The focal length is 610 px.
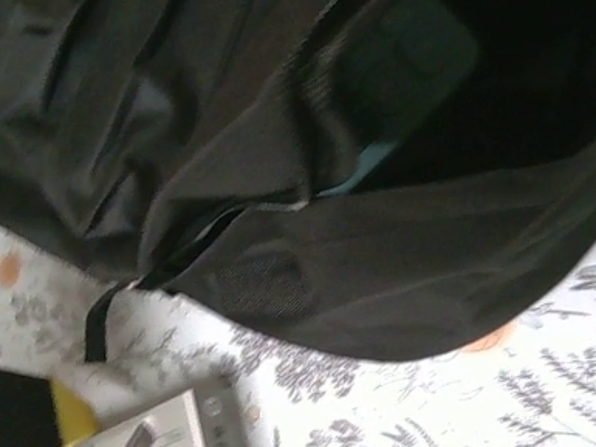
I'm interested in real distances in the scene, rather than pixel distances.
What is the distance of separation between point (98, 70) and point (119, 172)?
49 millimetres

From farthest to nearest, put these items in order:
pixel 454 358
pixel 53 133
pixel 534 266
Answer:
1. pixel 53 133
2. pixel 454 358
3. pixel 534 266

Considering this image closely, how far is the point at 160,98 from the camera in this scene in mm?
265

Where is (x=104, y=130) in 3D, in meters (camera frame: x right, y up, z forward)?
(-0.085, 0.040, 0.270)

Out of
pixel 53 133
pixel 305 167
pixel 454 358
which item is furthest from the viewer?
pixel 53 133

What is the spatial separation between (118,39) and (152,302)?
0.525ft

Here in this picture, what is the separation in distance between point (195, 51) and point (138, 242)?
84 millimetres

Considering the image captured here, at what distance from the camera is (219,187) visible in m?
0.18

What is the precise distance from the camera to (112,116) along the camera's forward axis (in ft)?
0.88

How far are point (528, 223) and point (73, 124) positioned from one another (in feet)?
0.68

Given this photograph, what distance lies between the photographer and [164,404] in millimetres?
298

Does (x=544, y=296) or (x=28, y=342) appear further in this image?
(x=28, y=342)

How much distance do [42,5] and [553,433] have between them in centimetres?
30.7

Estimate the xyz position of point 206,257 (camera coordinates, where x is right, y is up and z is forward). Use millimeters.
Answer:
(-37, -14, 247)

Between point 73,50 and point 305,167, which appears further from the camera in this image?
point 73,50

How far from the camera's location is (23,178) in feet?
0.98

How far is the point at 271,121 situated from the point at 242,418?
0.21 metres

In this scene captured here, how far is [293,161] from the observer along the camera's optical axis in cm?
14.9

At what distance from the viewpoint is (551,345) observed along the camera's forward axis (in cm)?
23.7

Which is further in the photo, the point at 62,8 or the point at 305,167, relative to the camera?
the point at 62,8

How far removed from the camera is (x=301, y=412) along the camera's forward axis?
0.960 ft

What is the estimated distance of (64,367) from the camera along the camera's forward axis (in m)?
0.40

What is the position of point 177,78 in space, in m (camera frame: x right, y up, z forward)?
(-0.051, 0.061, 0.264)
